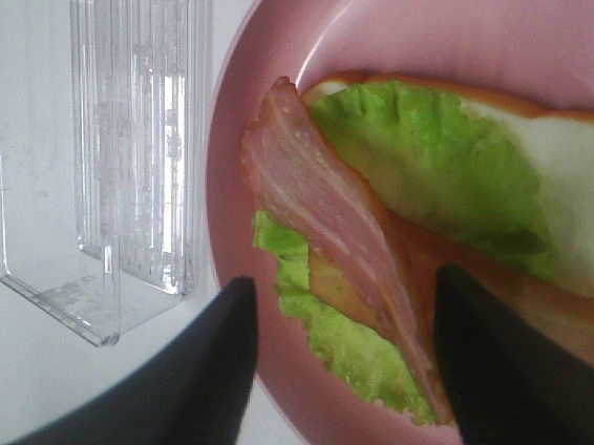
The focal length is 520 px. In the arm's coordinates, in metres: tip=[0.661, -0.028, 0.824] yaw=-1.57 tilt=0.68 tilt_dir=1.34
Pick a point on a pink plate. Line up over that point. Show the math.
Pink plate: pixel (556, 24)
Spot straight below the gripper: (432, 251)
Gap right in the image ~ 0.019 m
Gap up in the image ~ 0.067 m
Image right, in the arm's axes = (cos(yaw), sin(yaw)) = (cos(-1.57), sin(-1.57)) = (0.001, -1.000)
Image up, in the arm's axes = (-sin(yaw), cos(yaw)) = (1.000, 0.001)
Move = gap right * image right + gap up * image up = 0.019 * (0.001, -1.000) + 0.067 * (1.000, 0.001) = (0.067, -0.019) m
New position = tip + move = (0.661, -0.028) + (0.067, -0.019) = (0.728, -0.047) m
Distance to move = sqrt(0.067**2 + (-0.019)**2) = 0.070 m
Lined up already (within 0.02 m)? 0.070 >= 0.02, so no
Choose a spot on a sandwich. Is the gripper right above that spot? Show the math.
Sandwich: pixel (385, 177)
Spot straight below the gripper: (432, 251)
Gap right in the image ~ -0.023 m
Gap up in the image ~ 0.018 m
Image right, in the arm's axes = (cos(yaw), sin(yaw)) = (cos(-1.57), sin(-1.57)) = (0.001, -1.000)
Image up, in the arm's axes = (-sin(yaw), cos(yaw)) = (1.000, 0.001)
Move = gap right * image right + gap up * image up = -0.023 * (0.001, -1.000) + 0.018 * (1.000, 0.001) = (0.018, 0.023) m
New position = tip + move = (0.661, -0.028) + (0.018, 0.023) = (0.679, -0.005) m
Distance to move = sqrt(0.018**2 + 0.023**2) = 0.029 m
Lined up (within 0.02 m)? 0.029 >= 0.02, so no
